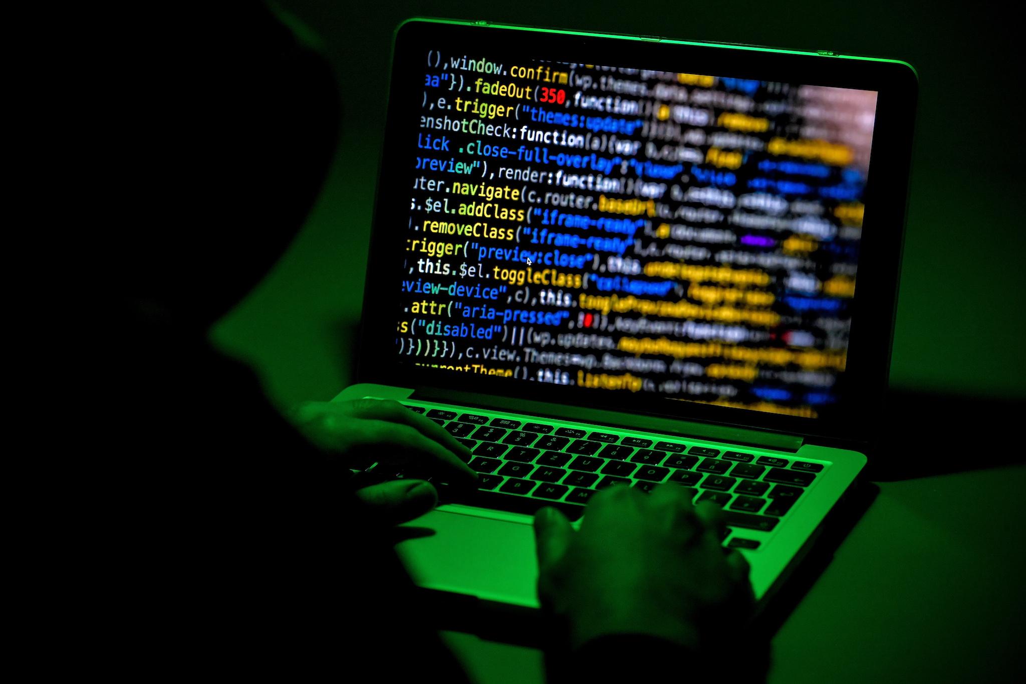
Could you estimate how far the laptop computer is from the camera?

approx. 768 mm

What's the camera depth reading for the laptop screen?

approx. 767 mm

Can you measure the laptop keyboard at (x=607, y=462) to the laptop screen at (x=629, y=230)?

approx. 141 mm

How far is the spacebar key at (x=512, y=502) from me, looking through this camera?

approx. 684 mm

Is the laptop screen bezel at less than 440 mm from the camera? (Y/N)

N

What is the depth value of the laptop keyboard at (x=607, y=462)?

approx. 717 mm

